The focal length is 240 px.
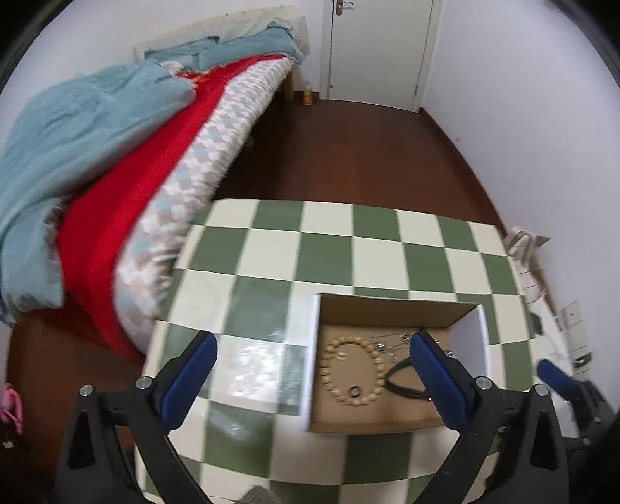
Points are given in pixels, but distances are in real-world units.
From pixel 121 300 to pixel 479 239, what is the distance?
57.8cm

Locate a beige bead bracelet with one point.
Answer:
(329, 372)

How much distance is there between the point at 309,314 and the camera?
0.27m

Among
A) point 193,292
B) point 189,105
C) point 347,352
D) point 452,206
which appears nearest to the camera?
point 347,352

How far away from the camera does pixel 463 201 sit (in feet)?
3.51

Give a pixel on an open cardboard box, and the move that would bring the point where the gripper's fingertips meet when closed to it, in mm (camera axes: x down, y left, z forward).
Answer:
(391,310), offset (12, -79, 92)

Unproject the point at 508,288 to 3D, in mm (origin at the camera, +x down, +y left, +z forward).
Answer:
(42, -323, 289)

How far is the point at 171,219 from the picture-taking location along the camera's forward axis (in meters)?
0.35

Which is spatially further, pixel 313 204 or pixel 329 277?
pixel 313 204

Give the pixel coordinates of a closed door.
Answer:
(380, 47)

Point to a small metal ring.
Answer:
(353, 390)

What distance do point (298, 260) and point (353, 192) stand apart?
31.95 inches

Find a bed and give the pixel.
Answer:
(116, 136)

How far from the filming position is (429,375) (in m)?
0.09

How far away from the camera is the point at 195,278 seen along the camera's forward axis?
0.29 meters

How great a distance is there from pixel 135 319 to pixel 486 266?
546 mm

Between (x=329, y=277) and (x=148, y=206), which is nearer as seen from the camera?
(x=329, y=277)

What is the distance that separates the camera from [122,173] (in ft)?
1.13

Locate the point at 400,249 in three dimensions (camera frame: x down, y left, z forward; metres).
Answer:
(-0.018, -0.125, 0.321)

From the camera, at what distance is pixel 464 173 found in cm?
118.2

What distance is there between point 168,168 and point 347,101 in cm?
193.2

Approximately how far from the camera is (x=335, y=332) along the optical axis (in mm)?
255

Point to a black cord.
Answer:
[403,382]
